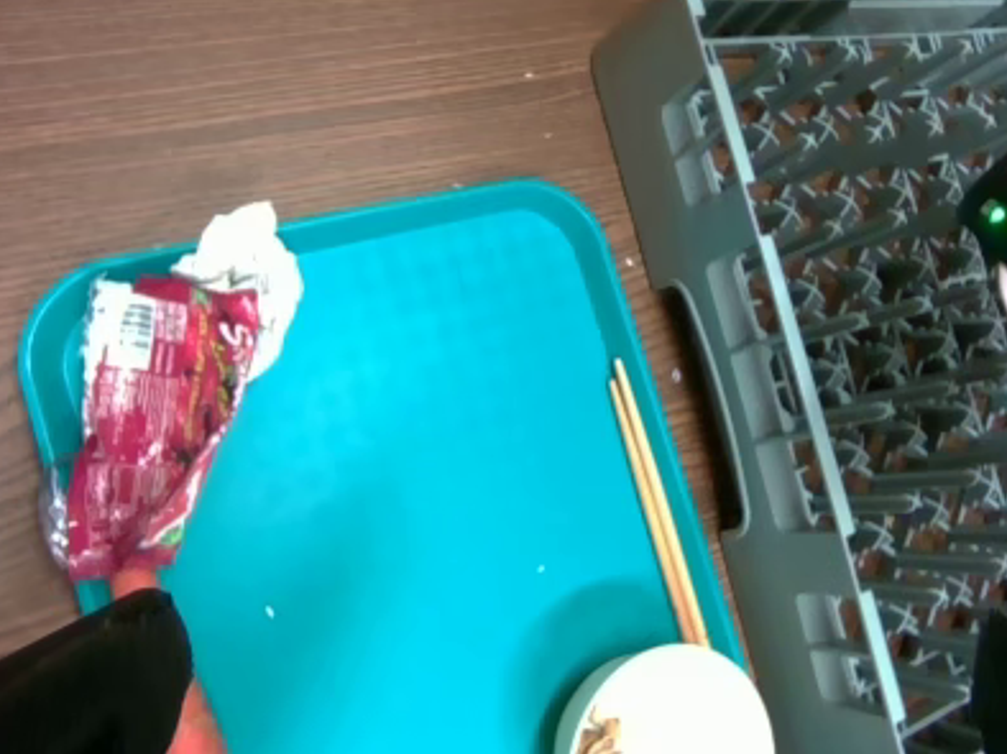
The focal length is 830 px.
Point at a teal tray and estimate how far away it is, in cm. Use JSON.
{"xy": [412, 578], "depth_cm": 42.7}
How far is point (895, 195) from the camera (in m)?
0.585
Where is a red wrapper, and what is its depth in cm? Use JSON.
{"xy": [167, 382], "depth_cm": 37.3}
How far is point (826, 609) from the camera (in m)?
0.445
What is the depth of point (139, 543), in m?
0.365
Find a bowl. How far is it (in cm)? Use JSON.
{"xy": [691, 734], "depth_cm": 45.7}
